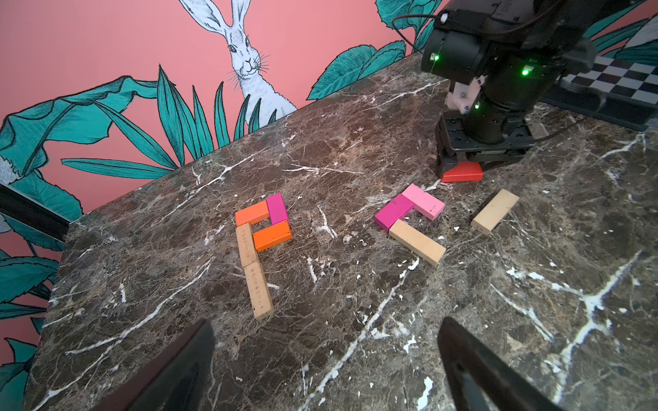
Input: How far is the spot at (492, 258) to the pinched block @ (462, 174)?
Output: It's about 13.3 centimetres.
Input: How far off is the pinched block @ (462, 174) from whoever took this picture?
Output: Close to 37.9 centimetres.
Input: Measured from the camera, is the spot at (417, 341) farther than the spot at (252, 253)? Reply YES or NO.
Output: NO
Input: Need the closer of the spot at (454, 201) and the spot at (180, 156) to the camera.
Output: Looks like the spot at (454, 201).
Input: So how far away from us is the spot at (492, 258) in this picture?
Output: 31.0 centimetres, roughly.
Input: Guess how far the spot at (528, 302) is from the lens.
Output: It's 27.3 centimetres away.
